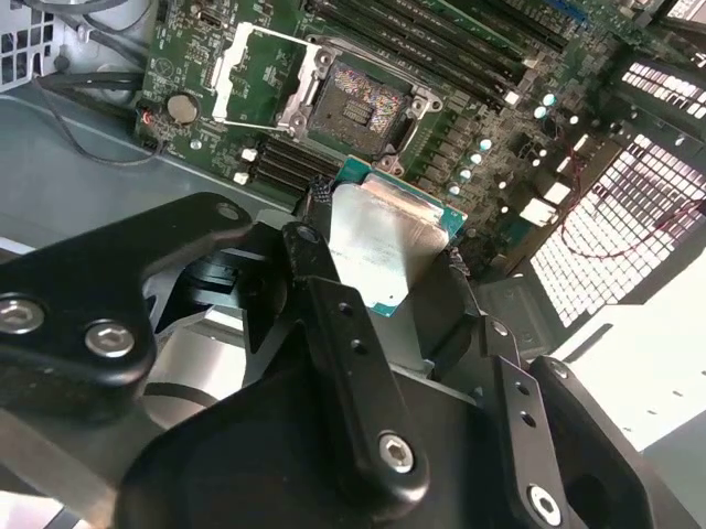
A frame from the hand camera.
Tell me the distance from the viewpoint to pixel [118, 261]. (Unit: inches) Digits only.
3.0
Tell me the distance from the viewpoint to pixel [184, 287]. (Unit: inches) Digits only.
4.1
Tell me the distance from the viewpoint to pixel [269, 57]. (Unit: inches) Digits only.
11.4
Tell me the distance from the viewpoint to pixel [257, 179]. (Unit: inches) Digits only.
13.3
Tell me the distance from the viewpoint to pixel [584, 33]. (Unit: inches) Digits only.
10.9
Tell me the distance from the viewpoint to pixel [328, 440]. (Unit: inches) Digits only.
2.6
